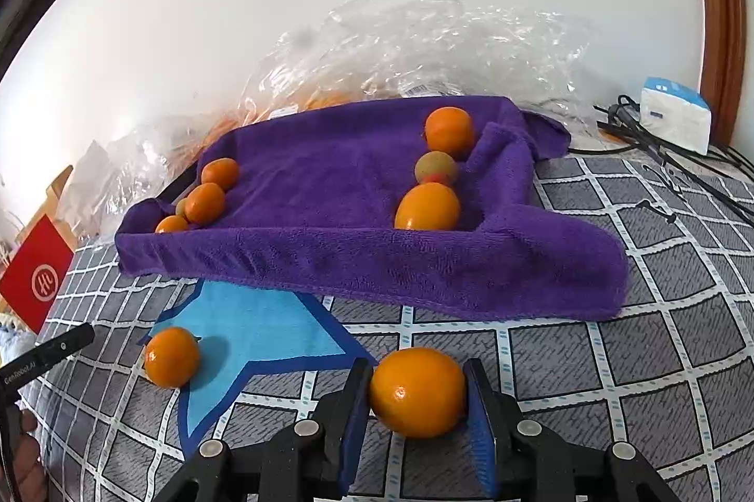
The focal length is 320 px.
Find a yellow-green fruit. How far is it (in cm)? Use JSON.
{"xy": [436, 167], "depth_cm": 19.2}
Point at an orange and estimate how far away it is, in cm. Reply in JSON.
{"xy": [418, 386], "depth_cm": 9.7}
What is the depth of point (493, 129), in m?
0.181
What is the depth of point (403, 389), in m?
0.097
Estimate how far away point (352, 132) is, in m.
0.288
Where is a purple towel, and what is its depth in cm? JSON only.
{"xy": [288, 231], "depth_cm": 14.4}
